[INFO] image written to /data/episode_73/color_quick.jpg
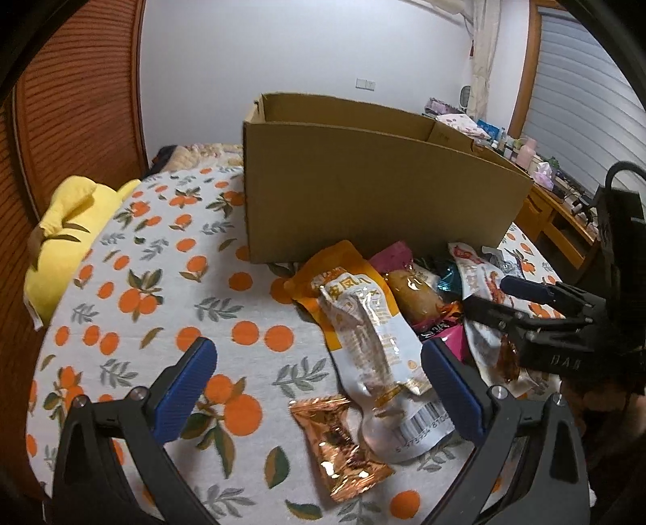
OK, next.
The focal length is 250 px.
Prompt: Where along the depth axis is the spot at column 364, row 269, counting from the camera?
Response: Approx. 19 centimetres

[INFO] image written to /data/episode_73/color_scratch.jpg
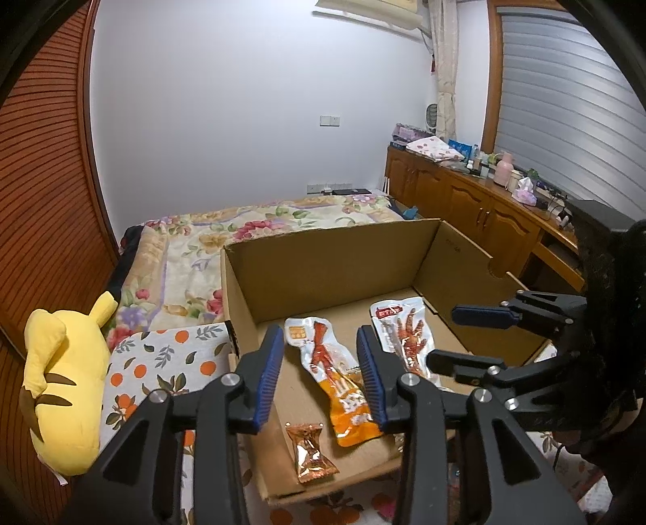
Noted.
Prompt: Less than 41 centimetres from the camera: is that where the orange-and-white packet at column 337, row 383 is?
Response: Yes

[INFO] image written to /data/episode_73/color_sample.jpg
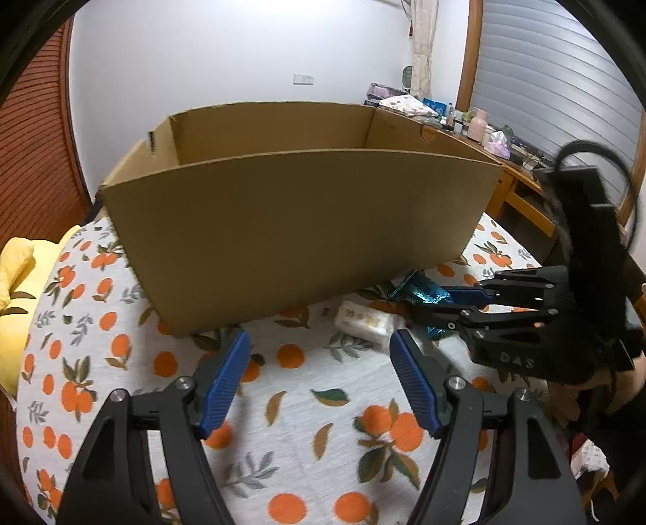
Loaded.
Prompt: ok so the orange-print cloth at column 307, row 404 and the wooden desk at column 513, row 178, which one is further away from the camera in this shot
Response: The wooden desk

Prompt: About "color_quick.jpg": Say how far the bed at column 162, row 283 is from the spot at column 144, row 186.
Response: Approx. 23 centimetres

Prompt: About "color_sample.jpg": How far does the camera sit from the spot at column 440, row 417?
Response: Approx. 6 centimetres

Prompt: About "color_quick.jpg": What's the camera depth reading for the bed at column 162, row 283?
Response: Approx. 18 centimetres

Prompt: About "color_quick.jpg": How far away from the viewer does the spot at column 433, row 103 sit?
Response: Approx. 166 centimetres

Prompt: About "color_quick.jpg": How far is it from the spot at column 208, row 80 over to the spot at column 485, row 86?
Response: Approx. 222 centimetres

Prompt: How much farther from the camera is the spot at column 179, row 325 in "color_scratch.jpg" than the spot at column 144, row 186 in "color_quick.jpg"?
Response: 28 centimetres

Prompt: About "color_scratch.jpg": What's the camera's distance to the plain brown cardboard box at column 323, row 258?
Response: Approx. 30 centimetres

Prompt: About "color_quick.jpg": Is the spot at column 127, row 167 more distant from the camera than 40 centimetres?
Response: Yes

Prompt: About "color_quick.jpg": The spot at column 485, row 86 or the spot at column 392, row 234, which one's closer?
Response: The spot at column 392, row 234

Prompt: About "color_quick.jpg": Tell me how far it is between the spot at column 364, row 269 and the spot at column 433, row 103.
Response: Approx. 228 centimetres

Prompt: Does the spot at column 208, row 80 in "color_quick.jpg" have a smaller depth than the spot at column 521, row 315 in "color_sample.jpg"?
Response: No

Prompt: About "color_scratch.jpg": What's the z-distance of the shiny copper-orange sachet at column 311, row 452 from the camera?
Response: Approx. 18 centimetres

